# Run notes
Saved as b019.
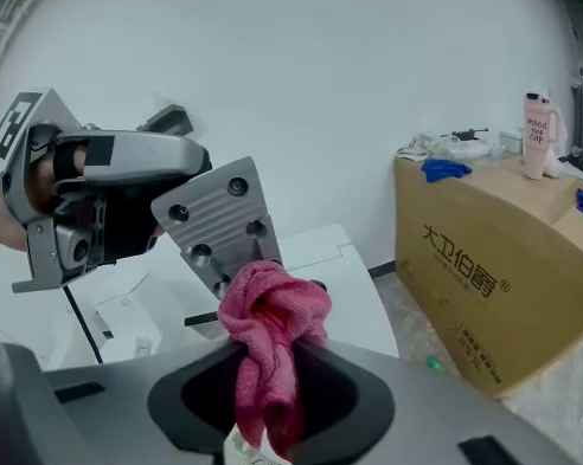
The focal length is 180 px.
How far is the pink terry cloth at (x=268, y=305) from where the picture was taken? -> Around 9.4 cm
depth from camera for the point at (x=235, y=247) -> Around 11.6 cm
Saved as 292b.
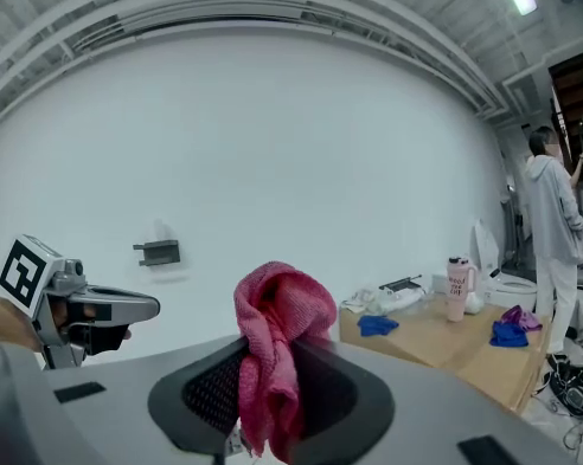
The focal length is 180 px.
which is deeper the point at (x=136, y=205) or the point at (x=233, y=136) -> The point at (x=233, y=136)
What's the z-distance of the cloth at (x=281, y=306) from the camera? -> Around 10.2 cm
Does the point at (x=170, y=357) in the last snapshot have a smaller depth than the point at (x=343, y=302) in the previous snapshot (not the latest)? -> Yes
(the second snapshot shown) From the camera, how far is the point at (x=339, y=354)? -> Around 7.5 cm
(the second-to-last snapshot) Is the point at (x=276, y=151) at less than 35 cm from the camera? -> No
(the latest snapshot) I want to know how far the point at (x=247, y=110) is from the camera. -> Around 79.7 cm
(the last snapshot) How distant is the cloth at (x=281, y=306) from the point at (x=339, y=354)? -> Around 4.3 cm
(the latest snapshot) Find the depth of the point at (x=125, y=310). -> Around 13.4 cm
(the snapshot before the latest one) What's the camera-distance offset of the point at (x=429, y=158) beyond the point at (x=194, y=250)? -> Around 48.2 cm
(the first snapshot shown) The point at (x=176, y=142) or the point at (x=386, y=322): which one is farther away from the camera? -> The point at (x=386, y=322)
